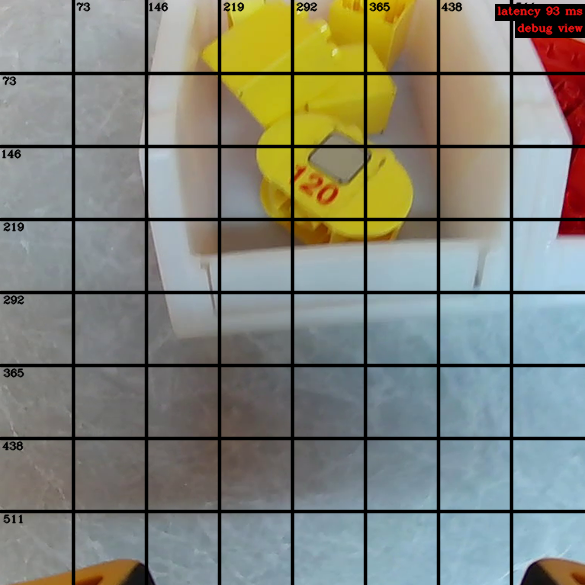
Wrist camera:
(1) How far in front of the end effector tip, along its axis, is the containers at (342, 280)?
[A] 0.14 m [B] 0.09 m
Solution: [B] 0.09 m
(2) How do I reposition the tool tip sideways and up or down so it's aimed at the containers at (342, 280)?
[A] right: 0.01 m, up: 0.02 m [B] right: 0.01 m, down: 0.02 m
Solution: [A] right: 0.01 m, up: 0.02 m
